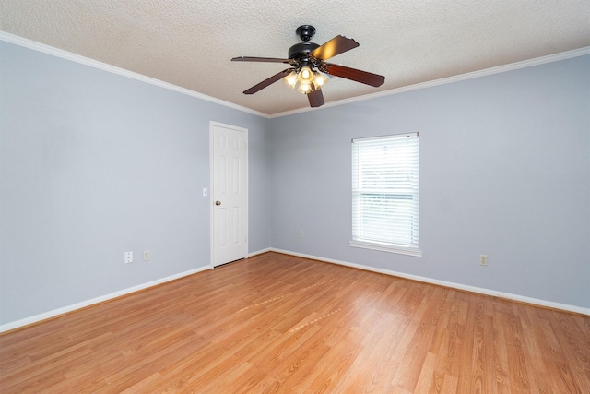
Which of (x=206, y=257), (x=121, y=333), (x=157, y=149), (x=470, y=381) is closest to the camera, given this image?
(x=470, y=381)

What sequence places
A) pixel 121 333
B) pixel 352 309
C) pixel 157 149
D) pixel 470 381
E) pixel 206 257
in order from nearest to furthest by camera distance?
pixel 470 381 → pixel 121 333 → pixel 352 309 → pixel 157 149 → pixel 206 257

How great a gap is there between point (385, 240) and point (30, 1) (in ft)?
13.7

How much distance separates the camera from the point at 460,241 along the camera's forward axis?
10.2 ft

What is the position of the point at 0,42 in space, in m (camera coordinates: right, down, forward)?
(-2.51, -1.31, 2.17)

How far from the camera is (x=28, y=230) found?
2.30 meters

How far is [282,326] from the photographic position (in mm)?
2316

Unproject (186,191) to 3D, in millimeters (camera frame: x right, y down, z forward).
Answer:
(-1519, -78, 3570)

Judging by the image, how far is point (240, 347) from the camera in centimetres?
201

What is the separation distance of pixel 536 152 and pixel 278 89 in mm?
3048

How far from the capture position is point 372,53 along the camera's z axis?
253 cm

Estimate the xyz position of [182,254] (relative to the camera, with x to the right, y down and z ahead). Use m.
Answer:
(-1.55, 0.79, 3.53)

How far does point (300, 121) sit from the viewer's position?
4496 millimetres

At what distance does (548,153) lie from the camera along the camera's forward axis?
263 cm

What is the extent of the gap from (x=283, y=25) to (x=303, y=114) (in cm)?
238

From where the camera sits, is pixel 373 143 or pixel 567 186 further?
pixel 373 143

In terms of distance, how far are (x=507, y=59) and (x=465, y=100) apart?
51 centimetres

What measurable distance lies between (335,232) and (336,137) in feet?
5.02

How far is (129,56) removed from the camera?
8.52 ft

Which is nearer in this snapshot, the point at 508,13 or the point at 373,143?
the point at 508,13

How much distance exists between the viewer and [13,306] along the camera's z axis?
2.24 metres

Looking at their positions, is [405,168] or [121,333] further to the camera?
[405,168]

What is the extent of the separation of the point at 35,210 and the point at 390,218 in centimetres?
396
